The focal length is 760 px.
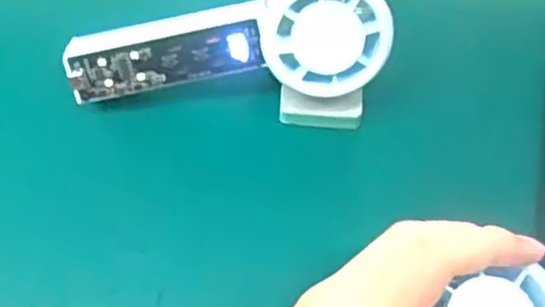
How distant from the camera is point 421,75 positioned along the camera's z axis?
0.372 meters

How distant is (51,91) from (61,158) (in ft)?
0.121

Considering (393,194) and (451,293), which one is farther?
(393,194)

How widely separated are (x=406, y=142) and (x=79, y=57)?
6.38 inches

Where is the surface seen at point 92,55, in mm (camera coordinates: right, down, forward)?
(-85, -46, 352)

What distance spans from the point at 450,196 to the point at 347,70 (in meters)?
0.079

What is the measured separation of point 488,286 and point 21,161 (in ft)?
0.757

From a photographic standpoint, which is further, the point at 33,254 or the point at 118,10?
the point at 118,10

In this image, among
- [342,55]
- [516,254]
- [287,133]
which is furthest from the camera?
[287,133]

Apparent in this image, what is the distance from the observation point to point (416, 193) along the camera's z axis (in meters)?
0.367

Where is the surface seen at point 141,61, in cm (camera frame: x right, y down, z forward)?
(-6.2, -4.4, 35.4)

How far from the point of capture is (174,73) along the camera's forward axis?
14.08 inches

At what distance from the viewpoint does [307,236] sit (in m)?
0.364

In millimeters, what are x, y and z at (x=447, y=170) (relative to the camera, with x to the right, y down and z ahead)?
(84, 8, 367)

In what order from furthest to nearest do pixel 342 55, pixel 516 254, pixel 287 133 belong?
pixel 287 133
pixel 342 55
pixel 516 254

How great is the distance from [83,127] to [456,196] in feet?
0.617

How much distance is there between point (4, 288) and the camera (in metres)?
0.349

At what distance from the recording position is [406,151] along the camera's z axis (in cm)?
37.0

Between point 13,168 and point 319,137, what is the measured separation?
0.155 m

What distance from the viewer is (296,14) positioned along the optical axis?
1.095 ft

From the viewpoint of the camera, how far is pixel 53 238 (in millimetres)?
362

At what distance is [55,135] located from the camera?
14.99 inches
